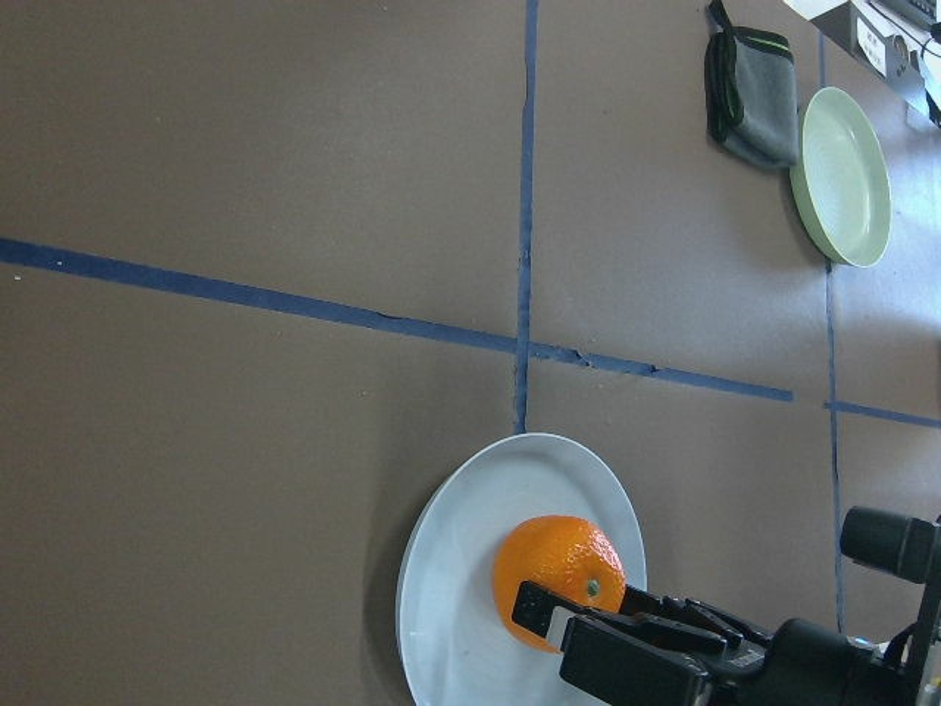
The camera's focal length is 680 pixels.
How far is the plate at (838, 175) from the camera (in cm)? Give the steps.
Physical span ~ 18.5 cm
Edge pixels: (822, 90), (856, 264)
Apparent span = sqrt((856 - 822)**2 + (264 - 90)**2) = 177 px
Distance from the camera = focal length * physical span / apparent span = 680 * 18.5 / 177 = 71.1 cm
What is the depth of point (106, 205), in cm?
30.5
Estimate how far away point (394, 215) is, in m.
0.394
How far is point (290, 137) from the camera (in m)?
0.360
